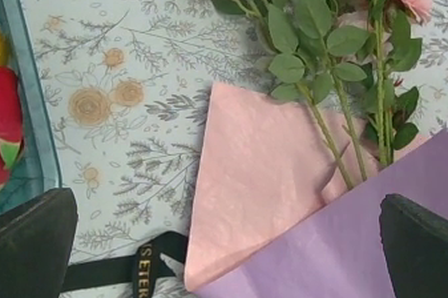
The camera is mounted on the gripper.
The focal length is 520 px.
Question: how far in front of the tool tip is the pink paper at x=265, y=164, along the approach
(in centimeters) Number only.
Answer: 24.6

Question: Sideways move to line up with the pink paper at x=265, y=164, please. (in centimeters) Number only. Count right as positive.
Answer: 3.6

